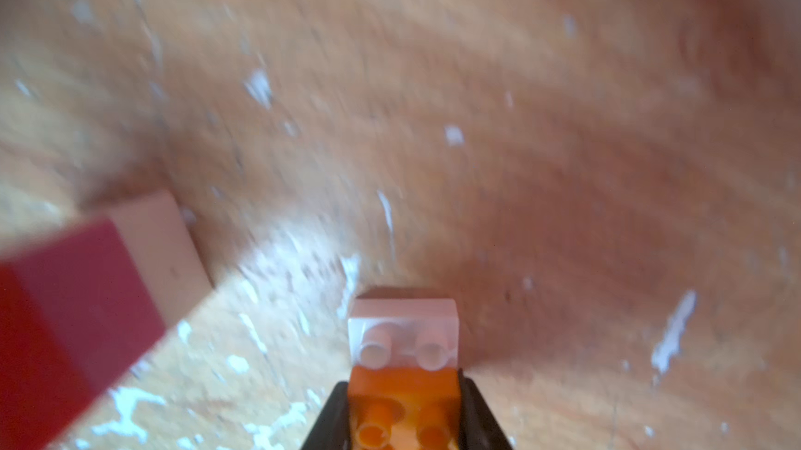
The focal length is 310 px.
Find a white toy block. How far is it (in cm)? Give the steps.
Location: (403, 332)
Edges: (348, 334), (458, 334)
Size in pixels = 458 - 348 = 110 px
Real size ~ 3.2 cm
Distance = focal length * real size / size in pixels = 310 * 3.2 / 110 = 9.0 cm
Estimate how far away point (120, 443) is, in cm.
12.1
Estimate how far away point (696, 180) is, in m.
0.083
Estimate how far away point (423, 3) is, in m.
0.072
